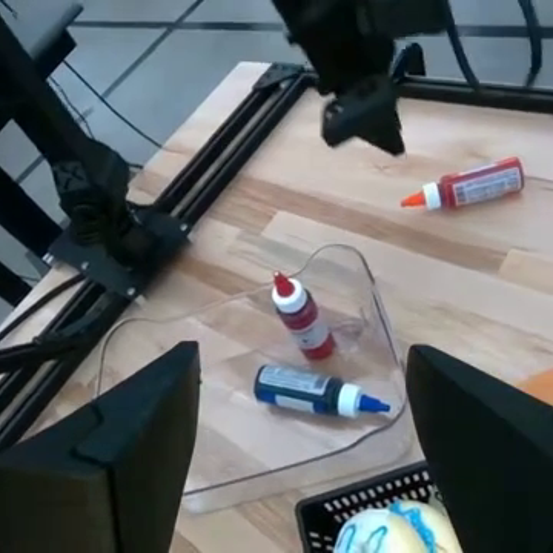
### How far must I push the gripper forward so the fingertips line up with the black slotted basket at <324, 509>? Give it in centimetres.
18.9

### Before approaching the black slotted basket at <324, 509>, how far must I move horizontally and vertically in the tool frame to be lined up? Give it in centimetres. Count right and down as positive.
[+3.8, +23.3]

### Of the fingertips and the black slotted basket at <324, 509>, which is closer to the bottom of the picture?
the black slotted basket at <324, 509>

